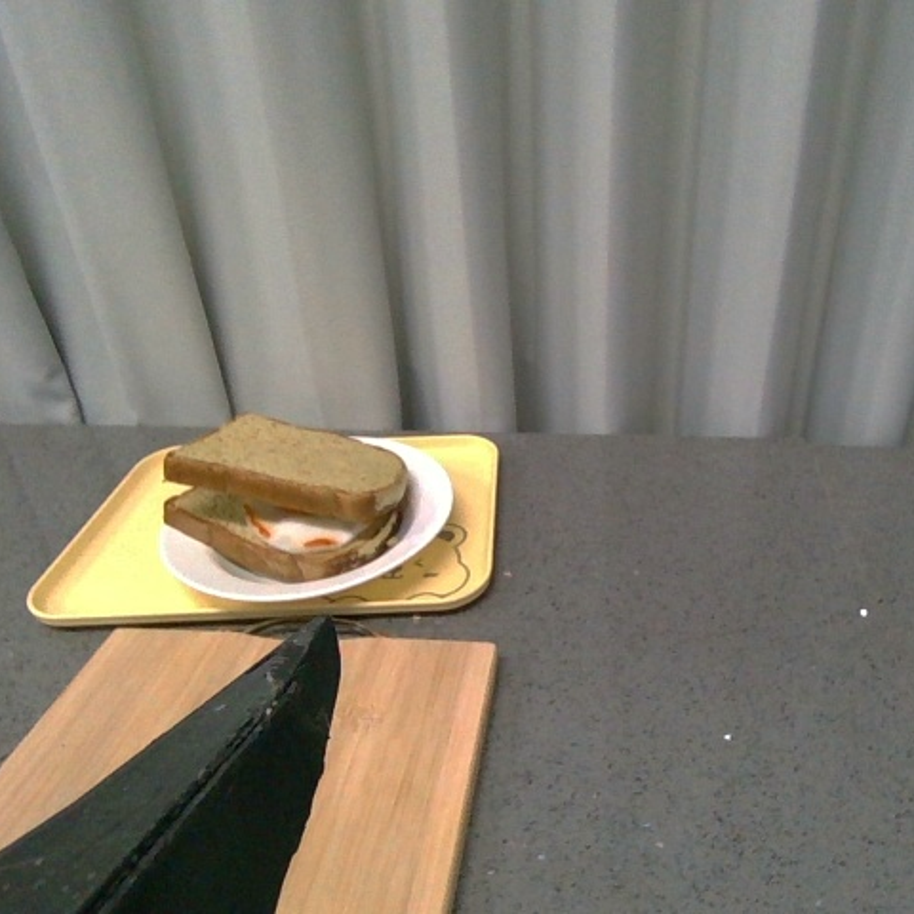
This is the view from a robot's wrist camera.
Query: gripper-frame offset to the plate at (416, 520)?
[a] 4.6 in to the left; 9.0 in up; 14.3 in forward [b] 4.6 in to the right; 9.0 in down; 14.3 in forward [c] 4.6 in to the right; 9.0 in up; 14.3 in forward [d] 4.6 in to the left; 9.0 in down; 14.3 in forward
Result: d
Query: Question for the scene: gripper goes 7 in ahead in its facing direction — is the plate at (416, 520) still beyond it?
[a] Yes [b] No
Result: a
